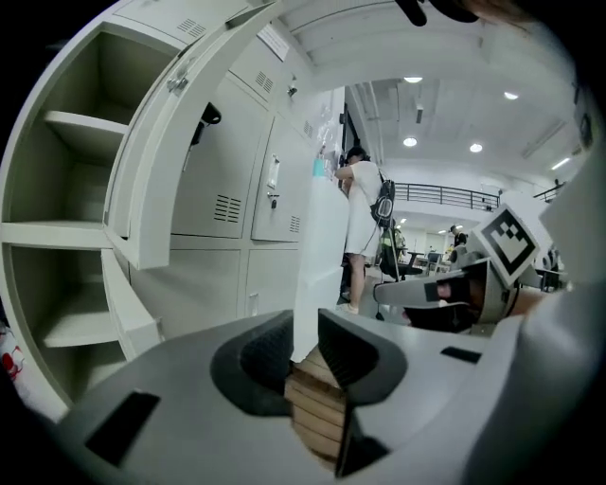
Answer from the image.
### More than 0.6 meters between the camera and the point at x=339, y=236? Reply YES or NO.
YES.

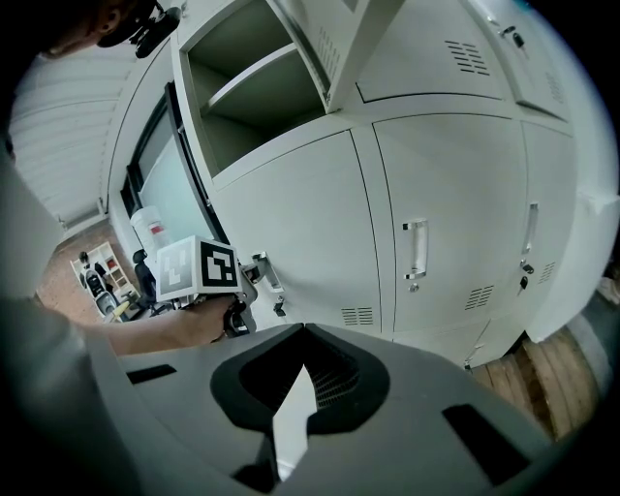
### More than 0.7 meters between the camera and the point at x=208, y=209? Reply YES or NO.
YES.

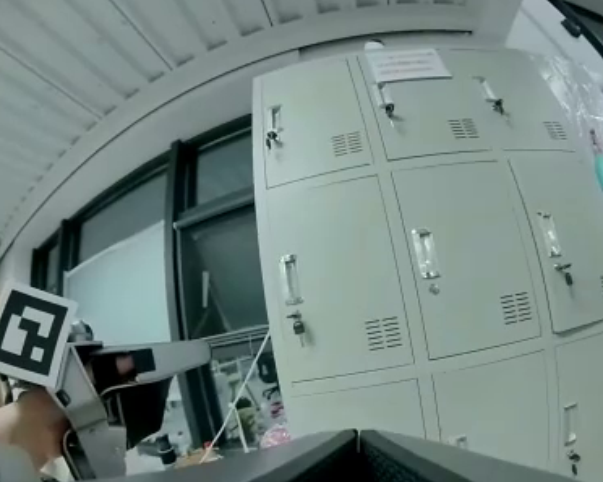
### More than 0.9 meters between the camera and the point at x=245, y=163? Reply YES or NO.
YES.

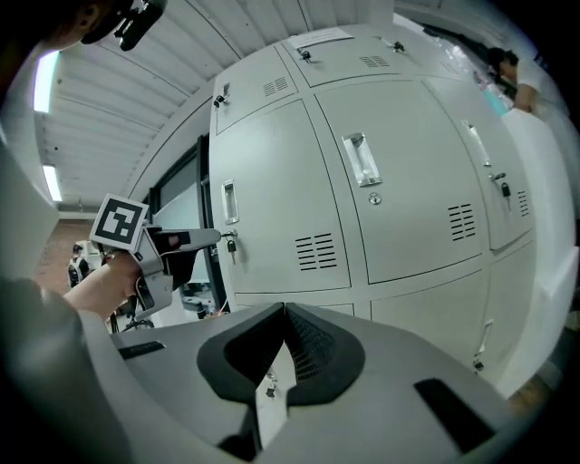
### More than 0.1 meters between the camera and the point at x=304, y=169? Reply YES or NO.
YES.

